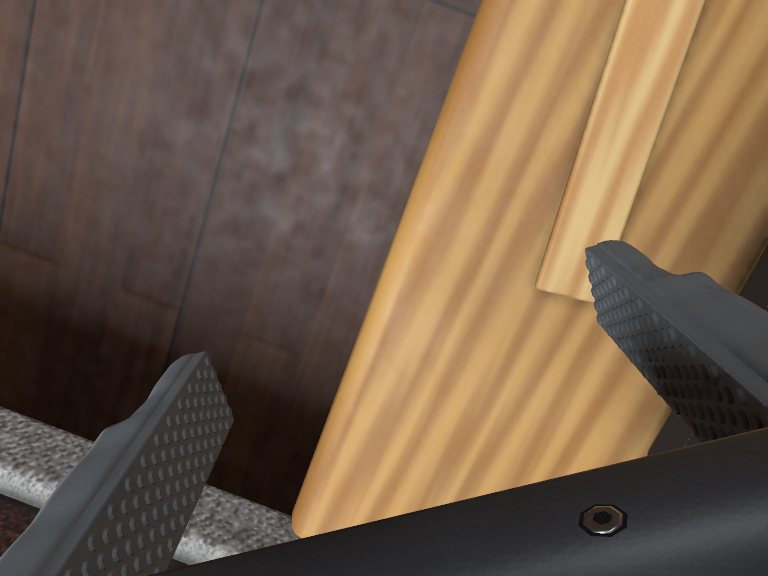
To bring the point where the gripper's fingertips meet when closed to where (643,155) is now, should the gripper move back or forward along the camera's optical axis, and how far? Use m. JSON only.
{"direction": "forward", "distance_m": 0.160}

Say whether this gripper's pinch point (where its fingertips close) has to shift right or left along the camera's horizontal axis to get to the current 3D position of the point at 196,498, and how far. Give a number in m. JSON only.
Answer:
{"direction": "left", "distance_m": 0.050}

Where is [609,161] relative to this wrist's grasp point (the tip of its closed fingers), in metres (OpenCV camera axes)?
(0.117, -0.083, 0.163)

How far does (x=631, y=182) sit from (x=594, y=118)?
41mm

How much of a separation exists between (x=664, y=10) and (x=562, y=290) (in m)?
0.15

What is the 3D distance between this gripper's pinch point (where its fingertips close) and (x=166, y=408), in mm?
67

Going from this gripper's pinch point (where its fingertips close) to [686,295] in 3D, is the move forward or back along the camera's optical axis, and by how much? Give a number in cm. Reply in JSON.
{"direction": "back", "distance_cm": 5.6}

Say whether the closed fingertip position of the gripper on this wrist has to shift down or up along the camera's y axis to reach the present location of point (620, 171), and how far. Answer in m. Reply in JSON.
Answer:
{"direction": "up", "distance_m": 0.078}

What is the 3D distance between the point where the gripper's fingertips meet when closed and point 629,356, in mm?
62

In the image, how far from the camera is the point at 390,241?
1.19 m

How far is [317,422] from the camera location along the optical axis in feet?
4.32

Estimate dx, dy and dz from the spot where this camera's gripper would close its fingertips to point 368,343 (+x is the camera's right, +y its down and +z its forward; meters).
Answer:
(-0.015, 0.021, 0.221)

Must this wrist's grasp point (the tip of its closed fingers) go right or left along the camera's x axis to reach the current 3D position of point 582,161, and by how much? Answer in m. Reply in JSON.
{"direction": "right", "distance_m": 0.103}

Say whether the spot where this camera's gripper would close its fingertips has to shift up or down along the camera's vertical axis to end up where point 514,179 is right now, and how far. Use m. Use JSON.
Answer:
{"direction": "up", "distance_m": 0.076}

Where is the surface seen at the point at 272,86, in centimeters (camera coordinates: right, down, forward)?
(-19.6, -35.4, 112.8)

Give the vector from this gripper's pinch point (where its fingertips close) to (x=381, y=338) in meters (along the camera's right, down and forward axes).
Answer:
(-0.007, 0.017, 0.217)

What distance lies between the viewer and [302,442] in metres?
1.34

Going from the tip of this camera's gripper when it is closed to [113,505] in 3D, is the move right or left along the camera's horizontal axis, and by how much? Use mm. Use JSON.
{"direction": "left", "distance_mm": 56}

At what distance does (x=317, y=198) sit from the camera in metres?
1.18

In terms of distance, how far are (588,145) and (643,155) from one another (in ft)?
0.10
